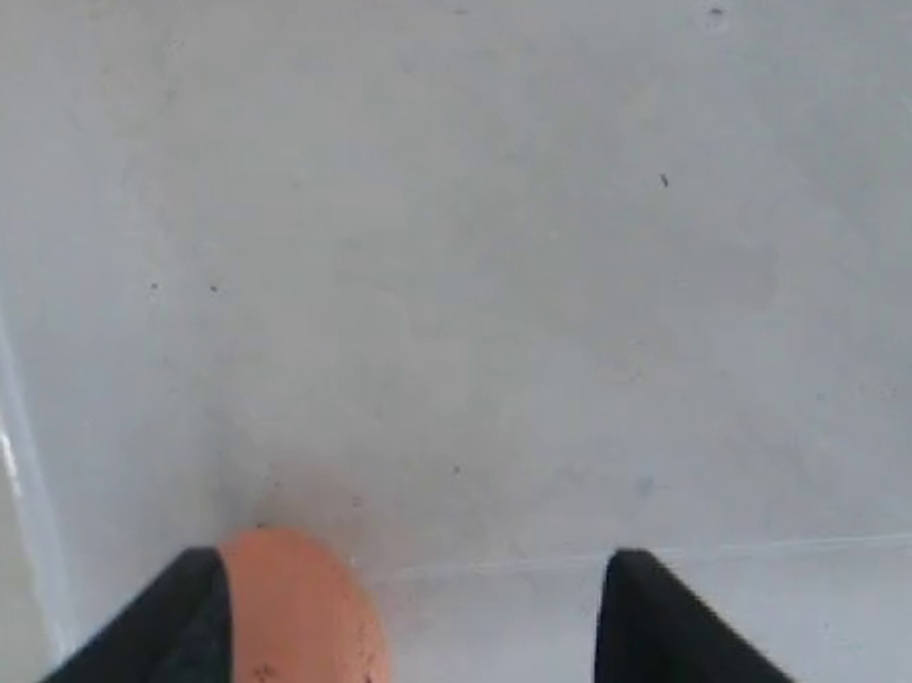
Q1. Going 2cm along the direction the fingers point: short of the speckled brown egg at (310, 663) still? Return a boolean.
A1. True

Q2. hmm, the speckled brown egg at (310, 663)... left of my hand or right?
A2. Left

